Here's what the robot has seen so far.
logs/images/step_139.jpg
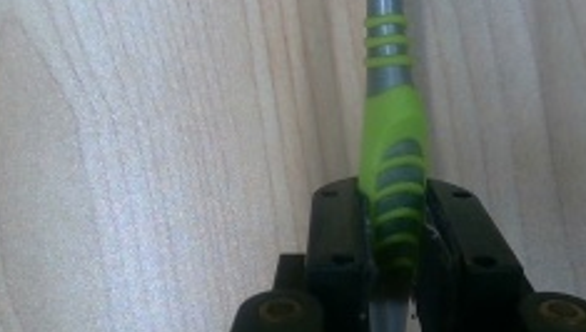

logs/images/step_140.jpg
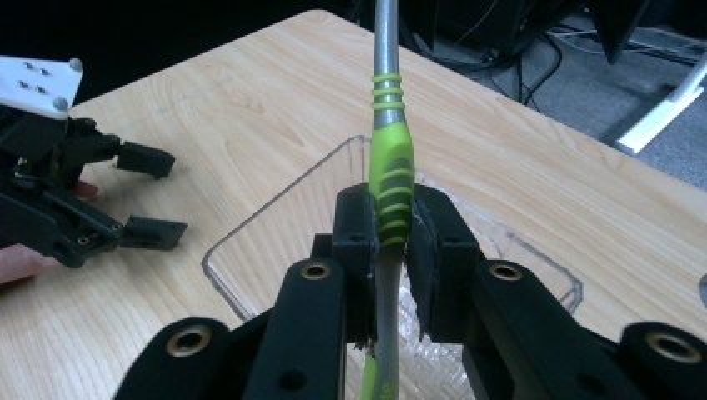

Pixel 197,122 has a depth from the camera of 15 in.
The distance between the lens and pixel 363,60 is 17 in.
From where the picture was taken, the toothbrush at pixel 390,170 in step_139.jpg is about 4 in away.
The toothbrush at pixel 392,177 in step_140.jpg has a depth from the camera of 4 in.
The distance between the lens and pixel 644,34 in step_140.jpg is 62 in.
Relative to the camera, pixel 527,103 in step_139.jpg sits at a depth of 5 in.
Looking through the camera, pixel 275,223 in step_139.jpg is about 5 in away.
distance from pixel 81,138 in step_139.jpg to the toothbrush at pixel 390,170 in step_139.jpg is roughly 3 in
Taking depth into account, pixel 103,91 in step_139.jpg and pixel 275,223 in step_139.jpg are 2 in apart.
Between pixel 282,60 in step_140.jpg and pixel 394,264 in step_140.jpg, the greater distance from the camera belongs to pixel 282,60 in step_140.jpg.
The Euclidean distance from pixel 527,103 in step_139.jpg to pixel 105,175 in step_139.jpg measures 4 in.
